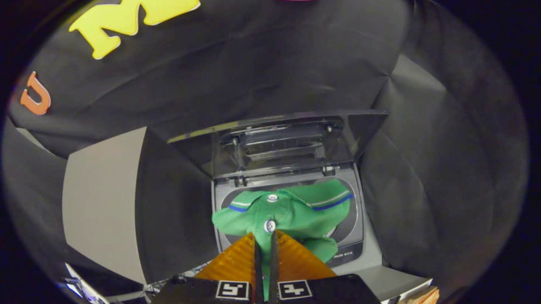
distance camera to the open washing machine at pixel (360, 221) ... 38 cm
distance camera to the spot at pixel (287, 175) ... 44 cm
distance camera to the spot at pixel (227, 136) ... 27 cm
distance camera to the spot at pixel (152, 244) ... 20 cm
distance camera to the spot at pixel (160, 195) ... 28 cm
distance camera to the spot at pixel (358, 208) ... 39 cm
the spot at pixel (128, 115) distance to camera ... 58 cm
